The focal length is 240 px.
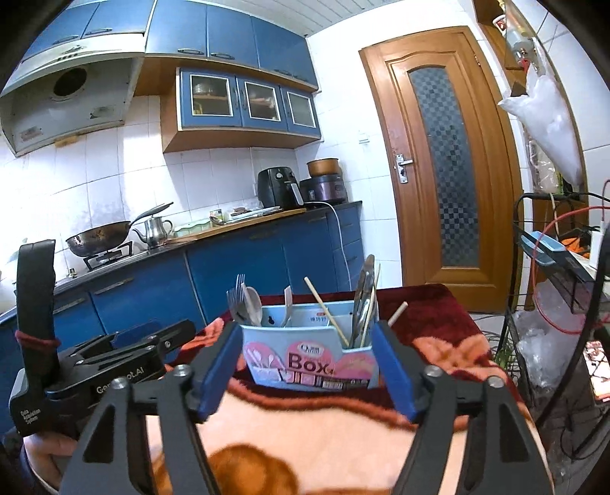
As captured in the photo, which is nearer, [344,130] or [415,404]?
[415,404]

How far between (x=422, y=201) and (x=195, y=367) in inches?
57.18

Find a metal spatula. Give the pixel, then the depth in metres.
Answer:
(364,297), 0.296 metres

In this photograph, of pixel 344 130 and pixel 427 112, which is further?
pixel 344 130

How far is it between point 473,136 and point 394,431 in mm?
1466

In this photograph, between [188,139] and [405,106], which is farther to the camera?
[405,106]

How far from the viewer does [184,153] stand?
1155 millimetres

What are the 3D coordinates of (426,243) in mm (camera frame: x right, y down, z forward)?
(753, -134, 1314)

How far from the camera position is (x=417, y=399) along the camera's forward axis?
0.065m

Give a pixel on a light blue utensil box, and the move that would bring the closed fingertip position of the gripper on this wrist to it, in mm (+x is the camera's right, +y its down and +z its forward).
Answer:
[311,358], offset (6, 79, 143)

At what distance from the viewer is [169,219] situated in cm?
113.4

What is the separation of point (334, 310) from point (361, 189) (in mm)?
1436

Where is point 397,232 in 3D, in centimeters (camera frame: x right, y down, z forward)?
(62.5, -22.2, 150.5)

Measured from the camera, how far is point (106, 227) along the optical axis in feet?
1.980

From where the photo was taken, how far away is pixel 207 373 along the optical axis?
75mm

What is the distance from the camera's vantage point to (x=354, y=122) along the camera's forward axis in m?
1.414

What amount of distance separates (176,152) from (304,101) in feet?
3.258

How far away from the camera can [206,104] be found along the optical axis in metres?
0.924

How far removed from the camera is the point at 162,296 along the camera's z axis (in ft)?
2.289
